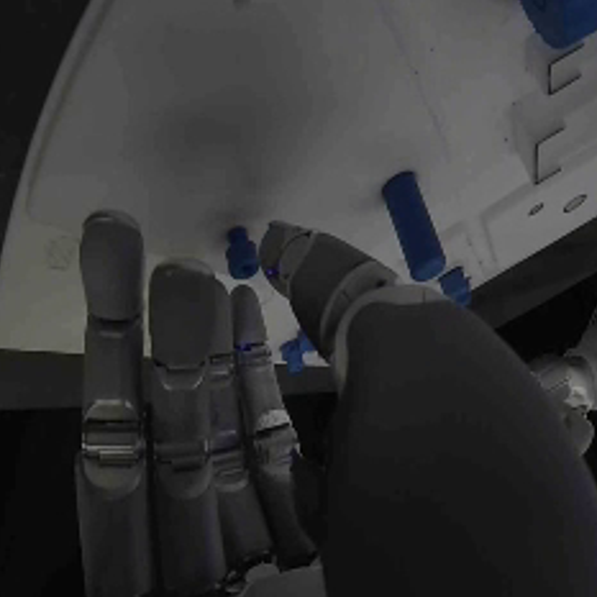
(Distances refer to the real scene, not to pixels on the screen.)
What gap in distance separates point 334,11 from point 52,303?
161 millimetres

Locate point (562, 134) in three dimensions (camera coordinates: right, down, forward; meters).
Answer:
(0.123, -0.069, 0.131)

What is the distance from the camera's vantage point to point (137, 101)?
84mm

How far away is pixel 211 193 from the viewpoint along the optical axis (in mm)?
120

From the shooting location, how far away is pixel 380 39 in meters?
0.091

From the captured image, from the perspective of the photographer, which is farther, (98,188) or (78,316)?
(78,316)

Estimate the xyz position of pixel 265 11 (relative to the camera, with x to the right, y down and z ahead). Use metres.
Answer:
(-0.009, -0.057, 0.077)

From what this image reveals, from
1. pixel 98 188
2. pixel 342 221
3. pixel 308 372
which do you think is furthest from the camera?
pixel 308 372

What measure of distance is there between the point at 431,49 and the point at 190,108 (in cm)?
8.2

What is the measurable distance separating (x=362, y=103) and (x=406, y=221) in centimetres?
4.6

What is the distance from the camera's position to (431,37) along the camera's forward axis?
0.335ft

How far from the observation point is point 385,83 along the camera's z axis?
104mm

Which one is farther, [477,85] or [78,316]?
[78,316]

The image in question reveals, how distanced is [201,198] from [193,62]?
4.4 cm

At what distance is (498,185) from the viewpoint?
0.192 meters

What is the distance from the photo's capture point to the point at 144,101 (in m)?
0.085

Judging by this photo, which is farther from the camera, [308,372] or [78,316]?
[308,372]

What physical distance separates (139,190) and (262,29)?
0.056 metres

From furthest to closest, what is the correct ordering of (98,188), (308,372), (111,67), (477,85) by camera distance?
1. (308,372)
2. (477,85)
3. (98,188)
4. (111,67)

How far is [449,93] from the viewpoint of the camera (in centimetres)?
12.6

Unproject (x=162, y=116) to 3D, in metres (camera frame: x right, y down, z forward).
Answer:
(-0.038, -0.041, 0.090)

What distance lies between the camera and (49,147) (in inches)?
3.30
